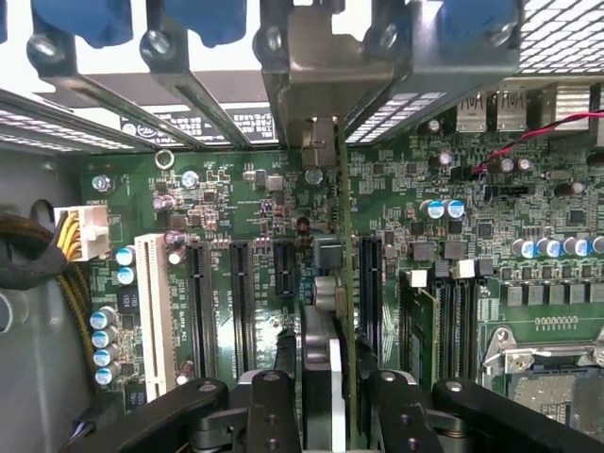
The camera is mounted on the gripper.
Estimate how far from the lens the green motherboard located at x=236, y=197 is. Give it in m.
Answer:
0.176 m
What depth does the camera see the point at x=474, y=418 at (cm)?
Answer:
8.7 cm
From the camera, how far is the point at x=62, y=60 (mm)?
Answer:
66 mm
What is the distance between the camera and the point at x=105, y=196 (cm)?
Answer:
17.4 cm
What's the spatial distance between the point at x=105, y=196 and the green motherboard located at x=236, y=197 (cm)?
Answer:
6.2 cm
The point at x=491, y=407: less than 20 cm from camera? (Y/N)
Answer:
Y
